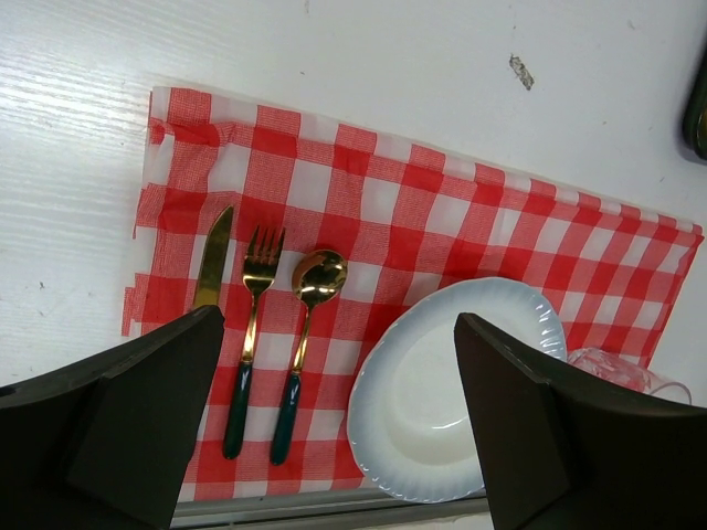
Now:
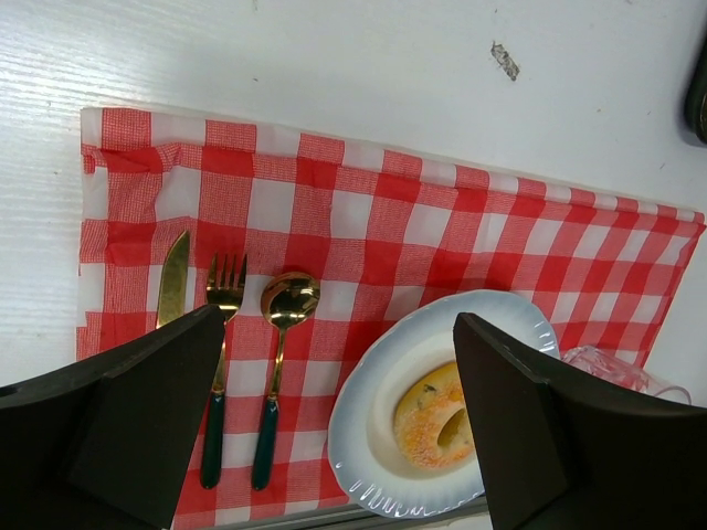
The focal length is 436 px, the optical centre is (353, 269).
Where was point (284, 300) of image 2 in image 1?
[316, 274]
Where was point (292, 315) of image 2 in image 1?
[322, 289]
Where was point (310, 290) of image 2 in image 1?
[341, 267]
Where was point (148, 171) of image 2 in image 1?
[207, 144]
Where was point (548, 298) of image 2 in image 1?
[555, 296]
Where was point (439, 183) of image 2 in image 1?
[460, 177]
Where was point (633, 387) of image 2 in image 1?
[636, 388]
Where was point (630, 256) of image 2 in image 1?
[632, 261]
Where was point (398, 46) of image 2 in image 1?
[428, 52]
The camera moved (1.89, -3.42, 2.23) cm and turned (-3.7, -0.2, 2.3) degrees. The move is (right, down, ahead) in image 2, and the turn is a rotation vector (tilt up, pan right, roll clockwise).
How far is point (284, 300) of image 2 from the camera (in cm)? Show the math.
Match in image 1: (316, 274)
Lens distortion: small
Corrected for the turn = (316, 274) rotated by (3.7, 0.2, -2.3) degrees = (317, 247)
Parallax in y = 247 - 300 = -53 px
Pixels from centre = 247 - 269 = -22 px
Depth = (focal length * move down - pixels from centre * move ahead) / parallax = (436 * (-3.42) - (-22) * 2.23) / (-53) = (-1491.12 - (-49.06)) / (-53) = -1442.06 / (-53) = 27.2 cm
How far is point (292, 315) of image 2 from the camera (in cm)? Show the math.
Match in image 1: (322, 289)
Lens distortion: small
Corrected for the turn = (322, 289) rotated by (3.7, 0.2, -2.3) degrees = (324, 262)
Parallax in y = 262 - 315 = -53 px
Pixels from centre = 262 - 269 = -7 px
Depth = (focal length * move down - pixels from centre * move ahead) / parallax = (436 * (-3.42) - (-7) * 2.23) / (-53) = (-1491.12 - (-15.61)) / (-53) = -1475.51 / (-53) = 27.8 cm
